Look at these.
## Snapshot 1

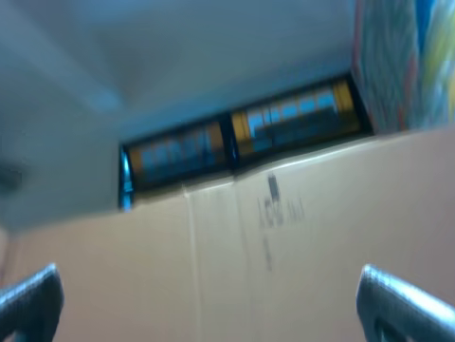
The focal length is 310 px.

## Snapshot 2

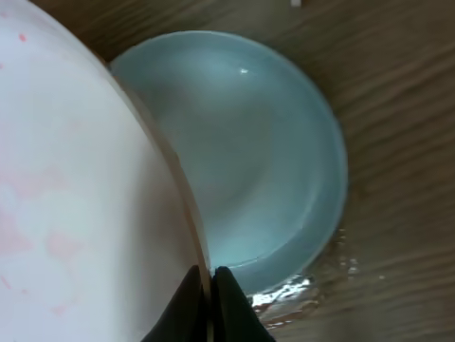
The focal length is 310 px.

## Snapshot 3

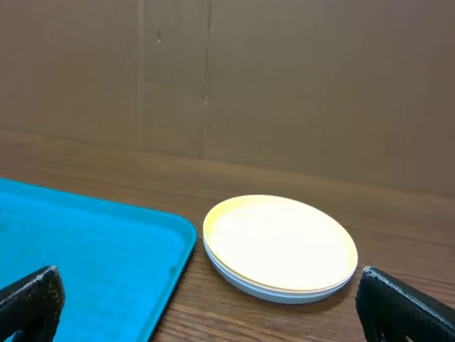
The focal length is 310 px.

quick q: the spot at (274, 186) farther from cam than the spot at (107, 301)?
Yes.
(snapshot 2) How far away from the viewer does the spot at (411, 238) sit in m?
Roughly 0.222 m.
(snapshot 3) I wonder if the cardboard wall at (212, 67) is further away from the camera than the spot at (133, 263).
Yes.
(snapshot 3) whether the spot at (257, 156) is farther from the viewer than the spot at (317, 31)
Yes.
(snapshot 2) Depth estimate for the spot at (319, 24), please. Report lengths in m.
Roughly 0.187 m.
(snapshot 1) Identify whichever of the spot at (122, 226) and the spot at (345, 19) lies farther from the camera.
The spot at (345, 19).
